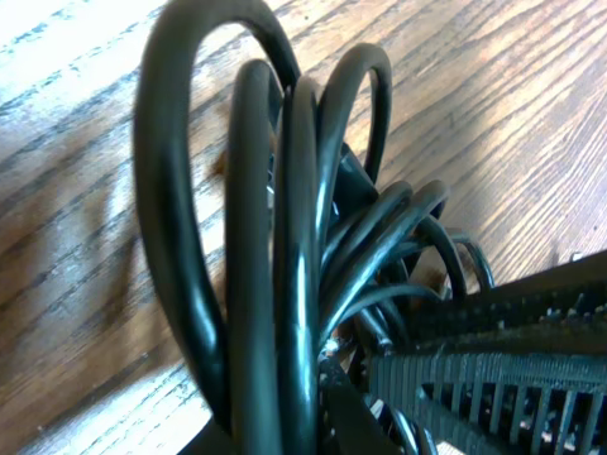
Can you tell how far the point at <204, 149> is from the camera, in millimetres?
It's roughly 97 mm from the lens.
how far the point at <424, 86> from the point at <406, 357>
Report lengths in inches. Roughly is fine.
Estimated: 4 in.
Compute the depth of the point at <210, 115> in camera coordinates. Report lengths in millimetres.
Its depth is about 97 mm.
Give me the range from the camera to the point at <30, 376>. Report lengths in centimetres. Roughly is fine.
Depth: 8 cm.
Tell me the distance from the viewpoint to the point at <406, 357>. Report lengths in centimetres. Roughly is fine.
Looks like 11 cm.
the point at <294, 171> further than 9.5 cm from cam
no
